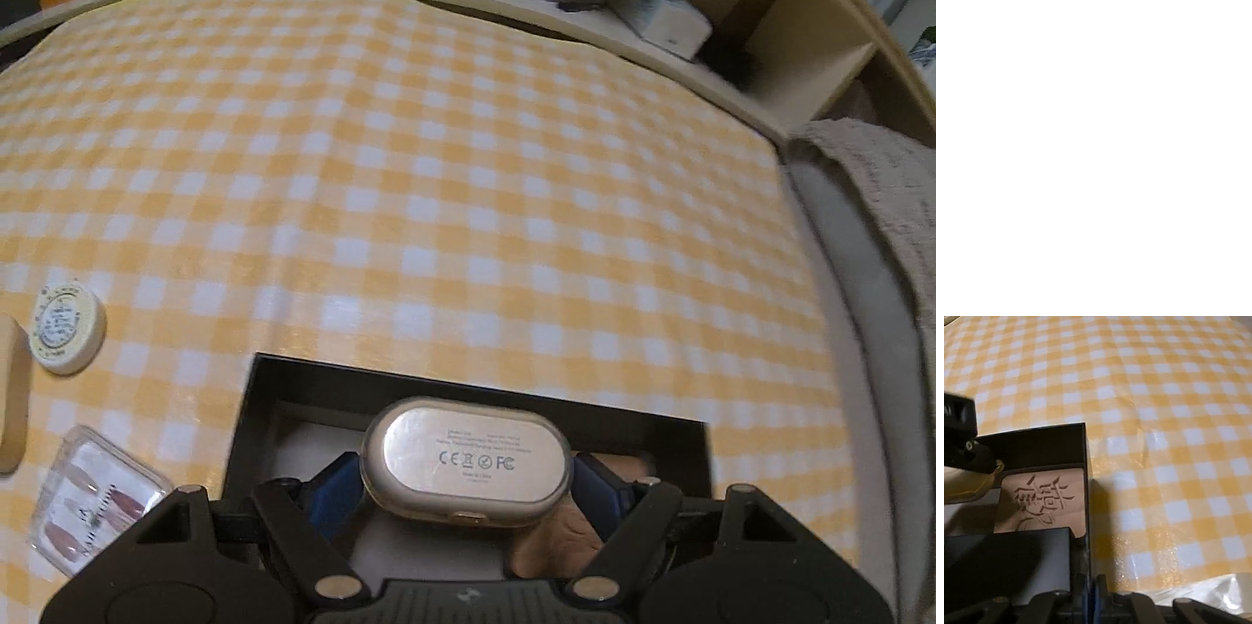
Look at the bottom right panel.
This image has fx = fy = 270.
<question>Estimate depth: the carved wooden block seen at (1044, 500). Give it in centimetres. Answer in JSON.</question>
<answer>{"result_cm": 21.4}</answer>
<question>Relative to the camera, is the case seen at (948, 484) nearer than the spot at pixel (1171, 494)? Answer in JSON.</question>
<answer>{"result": true}</answer>
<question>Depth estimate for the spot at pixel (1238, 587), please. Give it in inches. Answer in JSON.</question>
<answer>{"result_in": 6.6}</answer>
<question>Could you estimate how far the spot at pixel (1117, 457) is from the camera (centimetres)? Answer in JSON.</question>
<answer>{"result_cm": 25.6}</answer>
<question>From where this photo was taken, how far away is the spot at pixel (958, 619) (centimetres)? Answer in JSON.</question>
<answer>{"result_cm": 6.4}</answer>
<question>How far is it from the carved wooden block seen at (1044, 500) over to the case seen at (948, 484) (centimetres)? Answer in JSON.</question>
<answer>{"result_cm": 7.6}</answer>
